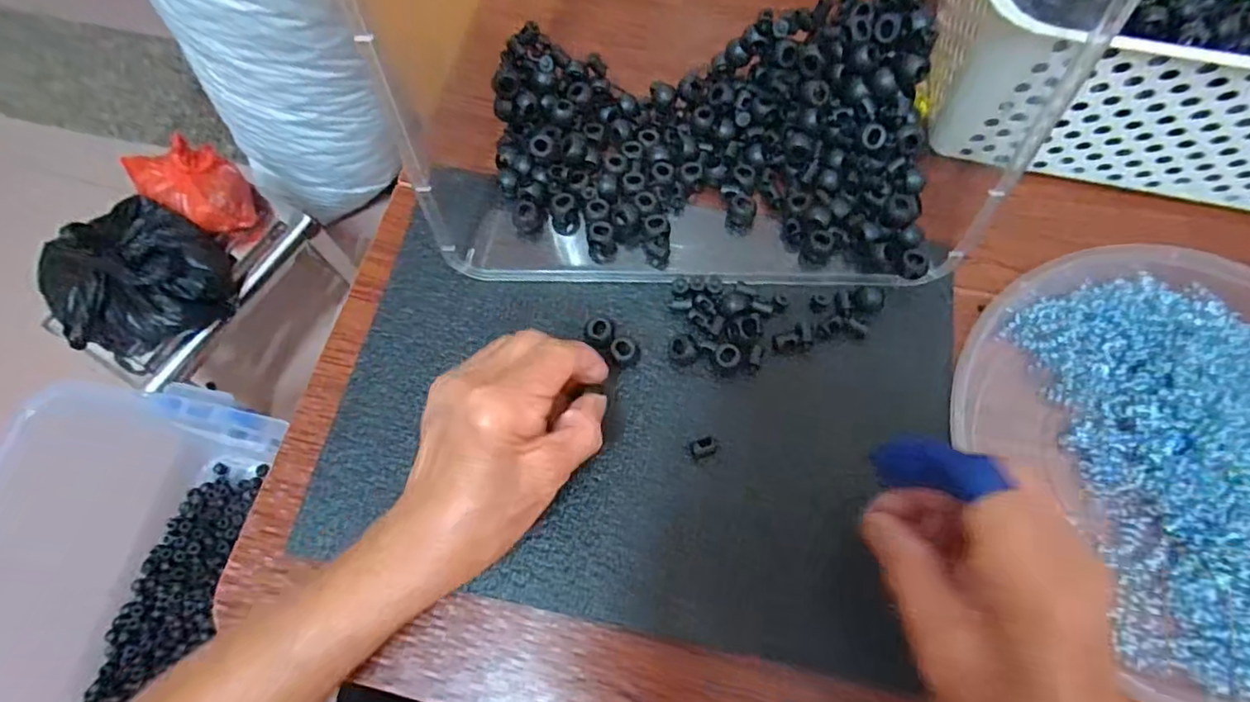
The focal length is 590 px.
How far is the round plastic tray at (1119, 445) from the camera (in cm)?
30.7
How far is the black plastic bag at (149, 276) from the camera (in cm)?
70.5
